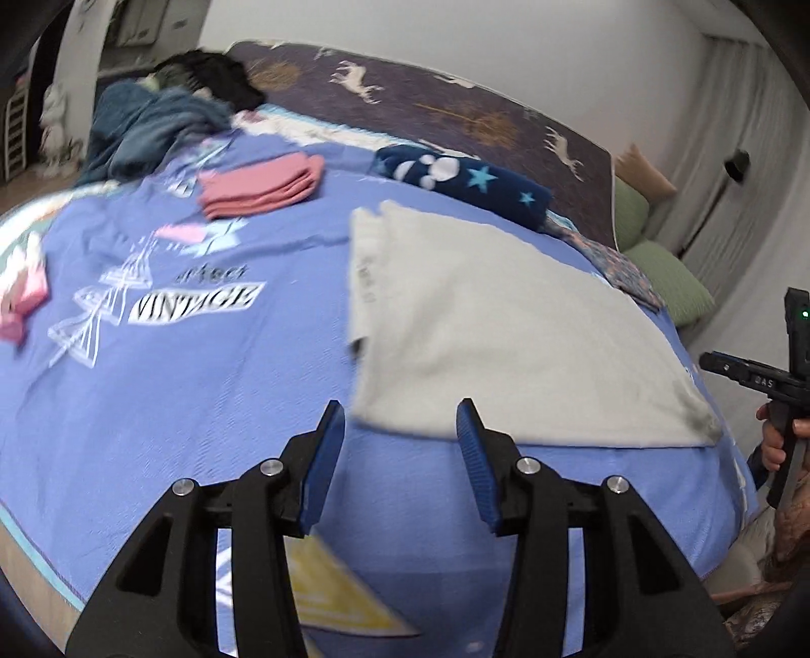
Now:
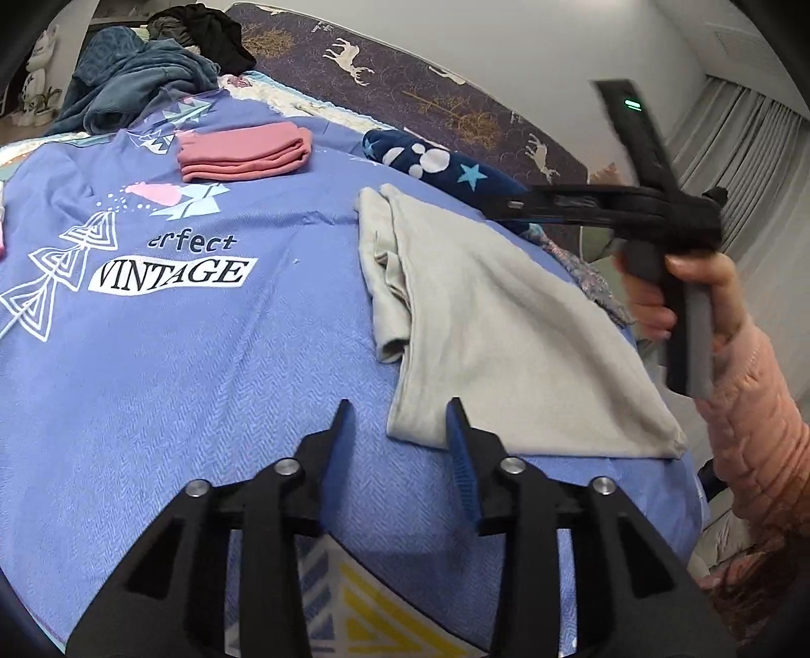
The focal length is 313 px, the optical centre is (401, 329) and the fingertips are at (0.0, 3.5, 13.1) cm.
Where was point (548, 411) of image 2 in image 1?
[543, 400]
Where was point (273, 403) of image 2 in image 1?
[267, 408]
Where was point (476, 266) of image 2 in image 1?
[467, 266]
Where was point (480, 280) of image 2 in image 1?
[468, 279]
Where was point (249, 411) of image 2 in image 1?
[247, 417]
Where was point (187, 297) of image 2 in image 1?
[206, 321]
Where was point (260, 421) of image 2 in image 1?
[256, 426]
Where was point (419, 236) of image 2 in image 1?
[405, 246]
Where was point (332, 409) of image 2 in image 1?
[321, 411]
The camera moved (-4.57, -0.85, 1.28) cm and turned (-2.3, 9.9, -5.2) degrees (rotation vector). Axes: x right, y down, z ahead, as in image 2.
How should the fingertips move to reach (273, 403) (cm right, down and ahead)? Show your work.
Match in image 1: (267, 408)
Lens distortion: too large to triangulate
Estimated depth: about 12.5 cm
Right of the camera: about -5.6 cm
Down from the camera: about 3.2 cm
Offset = (right, down, depth) - fingertips = (-5.6, 3.2, 12.5) - (0.0, 3.5, 13.1) = (-5.6, -0.3, -0.6) cm
If I closed now, would that point be between the fingertips? no
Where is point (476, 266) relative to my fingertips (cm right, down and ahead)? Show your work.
Match in image 1: (467, 266)
Lens distortion: small
With the camera's turn undone = (467, 266) rotated by (2.3, -9.9, 5.2) degrees = (418, 258)
Parallax in x = 418 - 476 = -58 px
Pixels from centre = 418 - 401 = 17 px
Depth = (focal length * move right - pixels from centre * move ahead) / parallax = (313 * (-4.57) - 17 * 1.28) / (-58) = (-1430.41 - 21.76) / (-58) = -1452.17 / (-58) = 25.0 cm
Right of the camera: about 6.2 cm
Down from the camera: about -5.2 cm
Offset = (right, down, depth) - fingertips = (6.2, -5.2, 25.0) - (0.0, 3.5, 13.1) = (6.2, -8.7, 11.9) cm
If I closed now, would that point be between the fingertips? no
